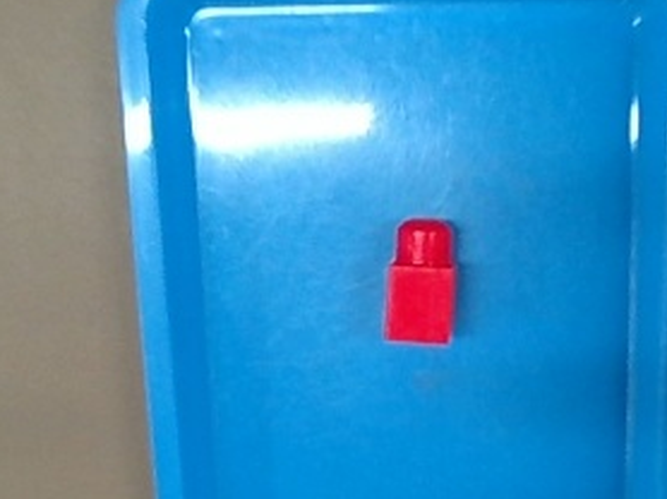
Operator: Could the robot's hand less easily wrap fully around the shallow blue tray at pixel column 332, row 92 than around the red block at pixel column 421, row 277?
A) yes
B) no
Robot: A) yes
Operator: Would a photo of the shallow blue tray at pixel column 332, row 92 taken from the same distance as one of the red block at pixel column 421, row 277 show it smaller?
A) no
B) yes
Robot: A) no
